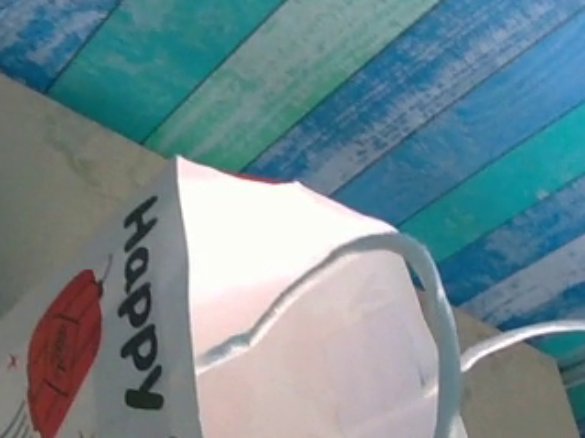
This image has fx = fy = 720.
From the lens, the spot at x=578, y=297 is about 0.93 m away.
Looking through the camera, the spot at x=475, y=35 is about 0.59 m away.
In camera coordinates, the spot at x=442, y=28 has a depth of 0.58 m.
From the viewpoint of this photo, the spot at x=70, y=143 is 0.56 m away.
The segment joining the spot at x=442, y=28 and the spot at x=79, y=17 has a length of 0.29 m.
Measured from the camera, the spot at x=384, y=383 is 0.29 m away.
The depth of the spot at x=79, y=17 is 0.54 m.
The distance between the camera and the spot at x=294, y=437 comes out to 0.31 m.
